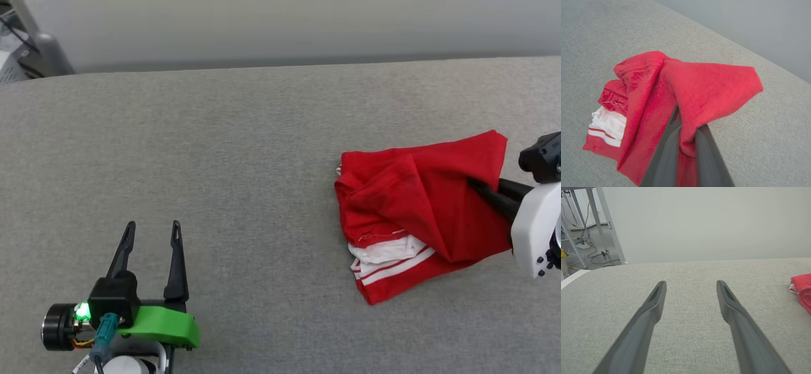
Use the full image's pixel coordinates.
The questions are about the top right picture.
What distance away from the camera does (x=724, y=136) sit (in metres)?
0.23

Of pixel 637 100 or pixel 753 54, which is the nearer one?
pixel 637 100

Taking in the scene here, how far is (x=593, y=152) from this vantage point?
0.19 m

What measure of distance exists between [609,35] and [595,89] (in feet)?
0.46

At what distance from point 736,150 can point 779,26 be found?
1.419ft

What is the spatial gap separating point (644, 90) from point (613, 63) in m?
0.17

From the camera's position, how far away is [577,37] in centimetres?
27.4

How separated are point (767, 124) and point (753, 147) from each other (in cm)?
5.5

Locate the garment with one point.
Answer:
(661, 98)

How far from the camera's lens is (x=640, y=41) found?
0.29 meters

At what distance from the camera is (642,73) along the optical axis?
14.8 cm

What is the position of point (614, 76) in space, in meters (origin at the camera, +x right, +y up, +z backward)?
(-0.140, 0.033, -0.244)

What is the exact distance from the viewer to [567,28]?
28.2 centimetres

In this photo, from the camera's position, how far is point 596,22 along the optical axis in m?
0.30

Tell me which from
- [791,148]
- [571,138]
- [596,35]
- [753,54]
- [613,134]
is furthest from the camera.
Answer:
[753,54]

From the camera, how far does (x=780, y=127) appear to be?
0.25 metres

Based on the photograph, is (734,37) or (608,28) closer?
(608,28)

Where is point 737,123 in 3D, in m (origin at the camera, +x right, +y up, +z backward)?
(0.096, -0.056, -0.240)
